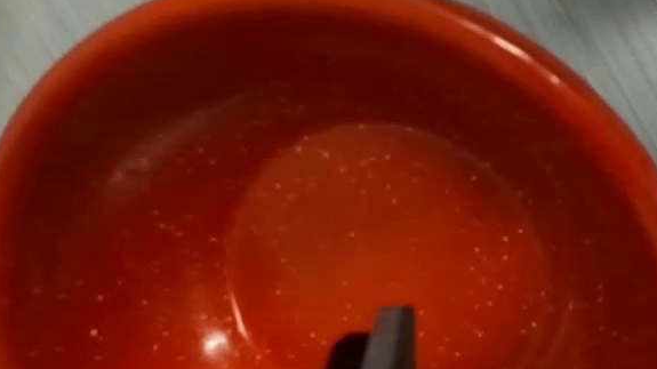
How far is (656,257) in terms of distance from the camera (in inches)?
5.57

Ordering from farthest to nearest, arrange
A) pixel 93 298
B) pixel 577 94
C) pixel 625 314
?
pixel 93 298
pixel 625 314
pixel 577 94

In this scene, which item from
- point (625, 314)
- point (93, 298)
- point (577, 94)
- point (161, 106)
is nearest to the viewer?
point (577, 94)

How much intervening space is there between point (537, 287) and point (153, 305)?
100mm

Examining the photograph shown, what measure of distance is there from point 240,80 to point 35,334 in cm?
7.7

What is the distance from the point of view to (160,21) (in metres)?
0.17

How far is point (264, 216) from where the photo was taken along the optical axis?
22.6 cm

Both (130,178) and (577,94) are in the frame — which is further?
(130,178)

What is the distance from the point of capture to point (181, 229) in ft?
0.74

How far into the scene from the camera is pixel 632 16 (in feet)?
0.62

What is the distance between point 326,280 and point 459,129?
5.8cm

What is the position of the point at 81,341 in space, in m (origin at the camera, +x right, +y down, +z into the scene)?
(-0.059, 0.039, 0.217)

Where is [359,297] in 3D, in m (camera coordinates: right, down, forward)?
(0.008, 0.030, 0.222)

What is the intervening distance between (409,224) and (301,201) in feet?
0.10

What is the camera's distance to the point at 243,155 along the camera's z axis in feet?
0.71

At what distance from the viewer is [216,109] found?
0.20 meters

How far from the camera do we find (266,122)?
21.1cm

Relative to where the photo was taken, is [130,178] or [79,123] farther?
[130,178]

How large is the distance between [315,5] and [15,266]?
0.312 ft

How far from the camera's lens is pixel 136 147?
203mm

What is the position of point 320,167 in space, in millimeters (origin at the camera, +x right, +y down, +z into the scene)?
(-2, -4, 217)

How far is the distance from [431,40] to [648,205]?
0.161ft

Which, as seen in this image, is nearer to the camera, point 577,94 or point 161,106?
point 577,94
